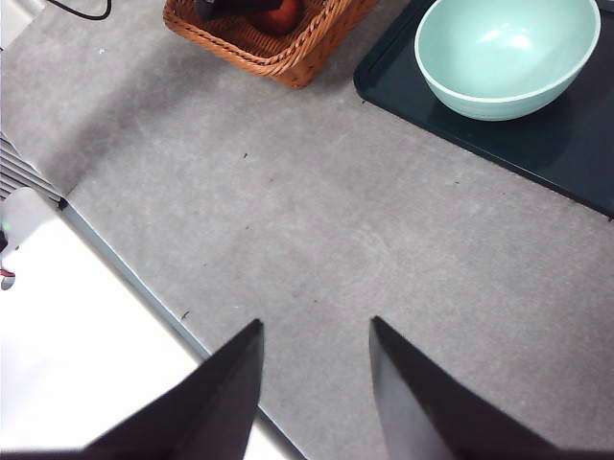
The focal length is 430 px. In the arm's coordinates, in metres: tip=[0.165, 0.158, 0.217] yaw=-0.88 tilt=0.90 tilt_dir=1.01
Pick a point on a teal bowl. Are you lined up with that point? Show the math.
Teal bowl: at (495, 59)
Spot straight below the gripper: (421, 400)
Error right in the image ≈ 0.088 m
Error up in the image ≈ 0.261 m
Image right, in the arm's axes = (cos(yaw), sin(yaw)) = (cos(-0.88), sin(-0.88)) = (0.637, -0.771)
Image up, in the arm's axes = (-sin(yaw), cos(yaw)) = (0.771, 0.637)
Move = error right · image right + error up · image up = 0.088 · (0.637, -0.771) + 0.261 · (0.771, 0.637) = (0.257, 0.098) m
New position = tip + move = (0.165, 0.158) + (0.257, 0.098) = (0.422, 0.256) m
Length of the move = √(0.257² + 0.098²) = 0.275 m
Lined up (within 0.02 m)? 0.275 ≥ 0.02, so no
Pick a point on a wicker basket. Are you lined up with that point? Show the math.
Wicker basket: at (293, 57)
Spot straight below the gripper: (421, 400)
Error right in the image ≈ -0.068 m
Error up in the image ≈ 0.260 m
Image right, in the arm's axes = (cos(yaw), sin(yaw)) = (cos(-0.88), sin(-0.88)) = (0.637, -0.771)
Image up, in the arm's axes = (-sin(yaw), cos(yaw)) = (0.771, 0.637)
Move = error right · image right + error up · image up = -0.068 · (0.637, -0.771) + 0.260 · (0.771, 0.637) = (0.157, 0.218) m
New position = tip + move = (0.165, 0.158) + (0.157, 0.218) = (0.322, 0.376) m
Length of the move = √(0.157² + 0.218²) = 0.269 m
Lined up (within 0.02 m)? 0.269 ≥ 0.02, so no
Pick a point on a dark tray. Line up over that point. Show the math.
Dark tray: at (559, 146)
Spot straight below the gripper: (421, 400)
Error right in the image ≈ 0.118 m
Error up in the image ≈ 0.171 m
Image right, in the arm's axes = (cos(yaw), sin(yaw)) = (cos(-0.88), sin(-0.88)) = (0.637, -0.771)
Image up, in the arm's axes = (-sin(yaw), cos(yaw)) = (0.771, 0.637)
Move = error right · image right + error up · image up = 0.118 · (0.637, -0.771) + 0.171 · (0.771, 0.637) = (0.207, 0.018) m
New position = tip + move = (0.165, 0.158) + (0.207, 0.018) = (0.372, 0.176) m
Length of the move = √(0.207² + 0.018²) = 0.208 m
Lined up before moving (within 0.02 m)? 0.208 ≥ 0.02, so no
